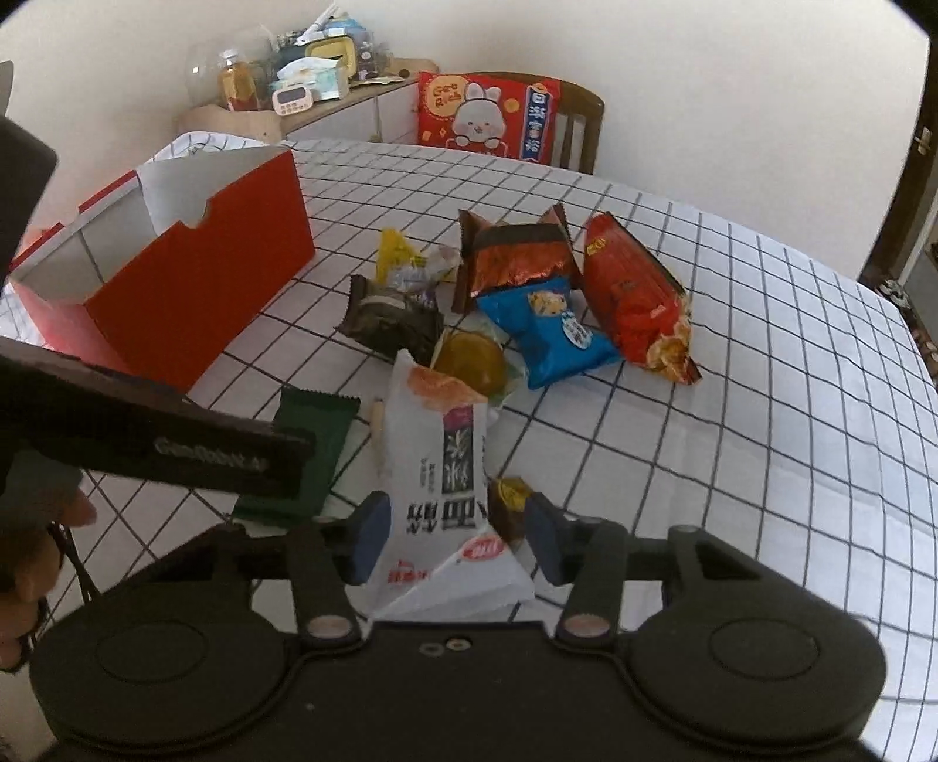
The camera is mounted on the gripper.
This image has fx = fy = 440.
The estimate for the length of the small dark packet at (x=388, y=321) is 5.8 centimeters.
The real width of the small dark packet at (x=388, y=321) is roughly 3.8 centimeters.
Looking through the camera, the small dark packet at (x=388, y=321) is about 24.6 centimeters away.
